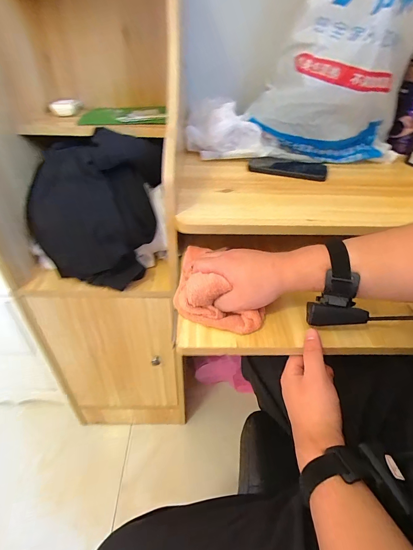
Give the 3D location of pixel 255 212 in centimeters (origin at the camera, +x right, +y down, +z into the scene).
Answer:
(8.1, -10.4, 48.2)

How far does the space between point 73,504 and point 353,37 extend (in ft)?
4.068

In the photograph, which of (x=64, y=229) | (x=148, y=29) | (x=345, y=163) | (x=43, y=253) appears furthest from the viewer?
(x=148, y=29)

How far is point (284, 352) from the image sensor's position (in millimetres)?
379

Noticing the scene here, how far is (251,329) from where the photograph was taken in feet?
1.262

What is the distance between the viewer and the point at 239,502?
1.206ft

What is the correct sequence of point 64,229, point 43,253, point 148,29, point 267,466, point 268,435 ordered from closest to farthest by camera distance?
point 267,466 < point 268,435 < point 64,229 < point 43,253 < point 148,29

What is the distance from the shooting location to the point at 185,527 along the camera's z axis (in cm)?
32.3

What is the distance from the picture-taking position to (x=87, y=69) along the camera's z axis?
825 mm

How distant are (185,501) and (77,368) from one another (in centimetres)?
46.8

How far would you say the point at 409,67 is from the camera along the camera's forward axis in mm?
662

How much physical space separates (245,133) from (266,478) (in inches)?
26.45

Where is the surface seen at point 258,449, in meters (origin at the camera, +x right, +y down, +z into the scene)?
(0.083, 0.277, 0.460)

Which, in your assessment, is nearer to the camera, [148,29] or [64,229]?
[64,229]

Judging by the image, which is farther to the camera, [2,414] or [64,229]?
[2,414]

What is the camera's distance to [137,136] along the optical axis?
576 millimetres

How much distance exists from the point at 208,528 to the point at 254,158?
0.665 m

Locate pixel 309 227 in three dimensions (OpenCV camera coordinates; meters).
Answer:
(0.163, -0.076, 0.456)

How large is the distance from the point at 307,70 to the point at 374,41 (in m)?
0.116

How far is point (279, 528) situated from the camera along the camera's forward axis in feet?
0.989

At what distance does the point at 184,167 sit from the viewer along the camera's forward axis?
65.0 centimetres

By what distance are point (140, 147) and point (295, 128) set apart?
13.37 inches

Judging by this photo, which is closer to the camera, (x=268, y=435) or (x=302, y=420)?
(x=302, y=420)
